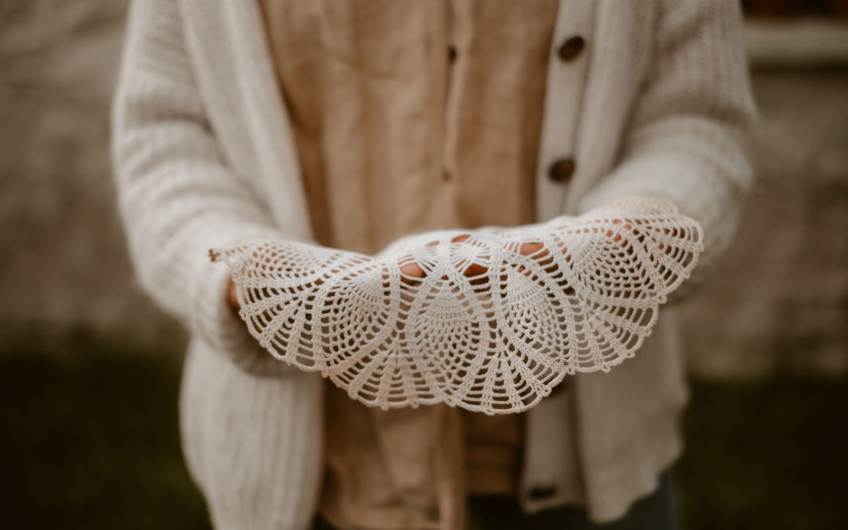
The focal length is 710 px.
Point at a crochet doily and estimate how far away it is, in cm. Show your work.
Position in the image: (469, 313)
Edge pixels: (248, 326), (689, 272)
Apparent span = √((689 − 248)² + (326 − 272)²) = 444 px
Physical span ≈ 27.0 cm
Distance from the camera = focal length × physical span ÷ apparent span = 710 × 27.0 ÷ 444 = 43.2 cm
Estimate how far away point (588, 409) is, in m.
0.605
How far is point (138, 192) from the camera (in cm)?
57.2
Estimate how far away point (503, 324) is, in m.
0.419
